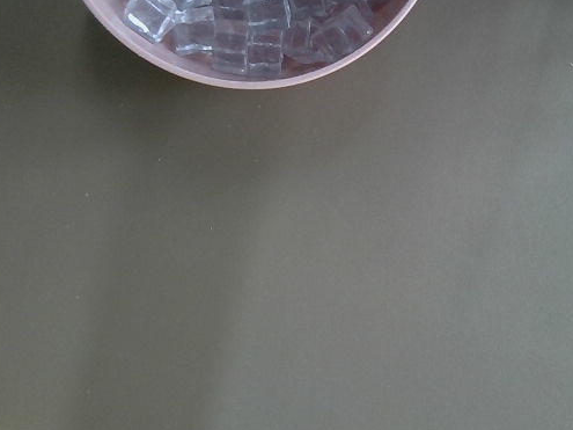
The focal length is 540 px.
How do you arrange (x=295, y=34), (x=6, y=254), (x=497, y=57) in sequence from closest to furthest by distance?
(x=295, y=34) → (x=497, y=57) → (x=6, y=254)

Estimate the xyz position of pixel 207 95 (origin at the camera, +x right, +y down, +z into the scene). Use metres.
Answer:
(-0.053, -0.080, 0.361)

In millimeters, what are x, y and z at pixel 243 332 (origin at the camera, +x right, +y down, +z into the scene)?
(-29, 80, 371)

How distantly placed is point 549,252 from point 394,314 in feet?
0.375

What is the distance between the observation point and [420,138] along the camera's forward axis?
356mm

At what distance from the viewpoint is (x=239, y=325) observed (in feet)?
1.218

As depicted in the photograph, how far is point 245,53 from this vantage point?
0.303 metres

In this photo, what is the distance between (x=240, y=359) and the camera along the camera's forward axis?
373 mm

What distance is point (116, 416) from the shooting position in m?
0.380

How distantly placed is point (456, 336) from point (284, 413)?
129mm

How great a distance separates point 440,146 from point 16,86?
28.8cm

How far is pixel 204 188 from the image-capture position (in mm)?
366

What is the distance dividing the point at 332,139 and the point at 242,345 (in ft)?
0.503

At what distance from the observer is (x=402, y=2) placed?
0.265 m

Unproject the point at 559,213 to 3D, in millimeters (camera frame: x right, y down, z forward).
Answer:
(186, -1, 355)

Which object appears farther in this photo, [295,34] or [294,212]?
[294,212]

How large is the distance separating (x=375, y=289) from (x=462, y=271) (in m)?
0.060

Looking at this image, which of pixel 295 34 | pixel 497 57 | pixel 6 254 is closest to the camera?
pixel 295 34

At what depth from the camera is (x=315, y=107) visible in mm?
358

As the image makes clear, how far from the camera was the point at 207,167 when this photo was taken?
36.4 cm

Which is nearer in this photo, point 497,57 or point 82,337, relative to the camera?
point 497,57

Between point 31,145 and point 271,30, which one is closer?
point 271,30

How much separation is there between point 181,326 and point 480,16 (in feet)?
0.958
